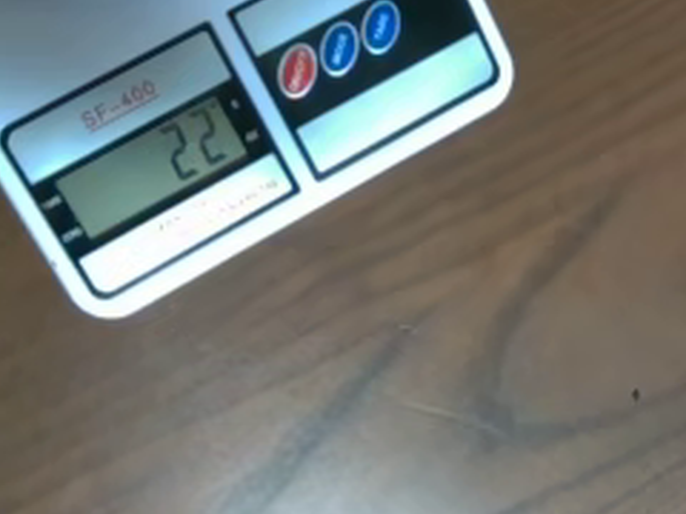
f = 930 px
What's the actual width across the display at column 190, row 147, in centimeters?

2.0

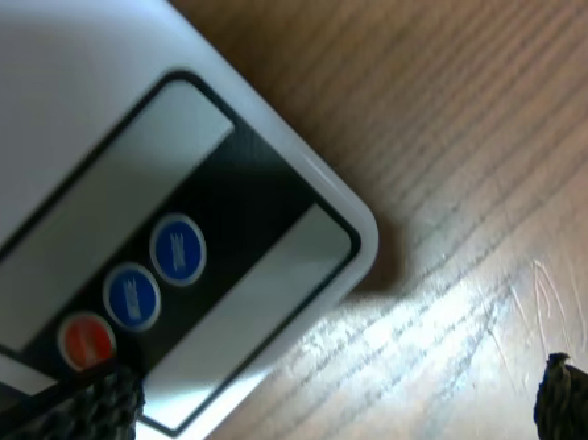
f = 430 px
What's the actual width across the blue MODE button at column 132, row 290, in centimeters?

1.2

